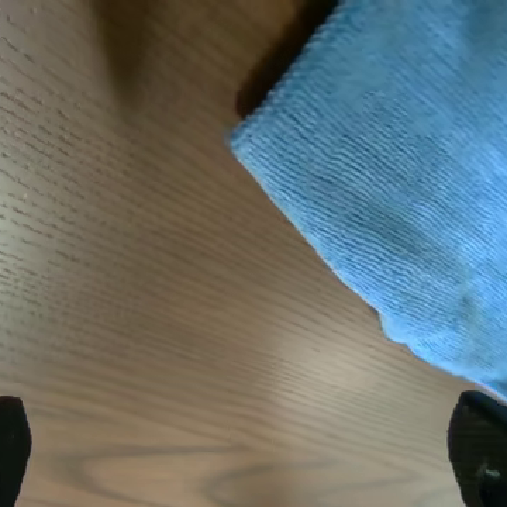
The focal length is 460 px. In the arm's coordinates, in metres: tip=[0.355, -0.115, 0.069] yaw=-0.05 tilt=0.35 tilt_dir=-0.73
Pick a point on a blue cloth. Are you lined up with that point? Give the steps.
Blue cloth: pixel (457, 141)
Where the gripper would land: (164, 210)
Gap right in the image ~ 0.108 m
Gap up in the image ~ 0.014 m
Image right, in the arm's axes = (cos(yaw), sin(yaw)) = (cos(-0.05), sin(-0.05)) = (0.999, -0.050)
Image up, in the arm's axes = (-sin(yaw), cos(yaw)) = (0.050, 0.999)
Move = gap right * image right + gap up * image up = 0.108 * (0.999, -0.050) + 0.014 * (0.050, 0.999) = (0.109, 0.009) m
New position = tip + move = (0.355, -0.115) + (0.109, 0.009) = (0.464, -0.106) m
Distance to move = sqrt(0.109**2 + 0.009**2) = 0.109 m
Lined up (within 0.02 m)? 0.109 >= 0.02, so no
